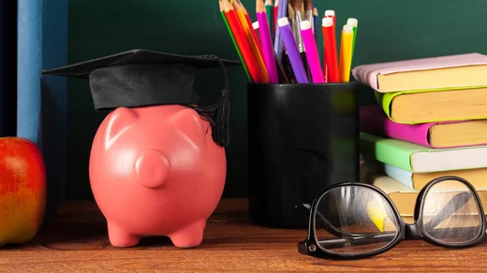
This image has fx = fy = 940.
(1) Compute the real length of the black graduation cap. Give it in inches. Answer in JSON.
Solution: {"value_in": 5.1}
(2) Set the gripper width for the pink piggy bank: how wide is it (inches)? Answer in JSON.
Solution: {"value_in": 3.7}
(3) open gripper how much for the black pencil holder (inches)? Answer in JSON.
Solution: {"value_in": 3.5}
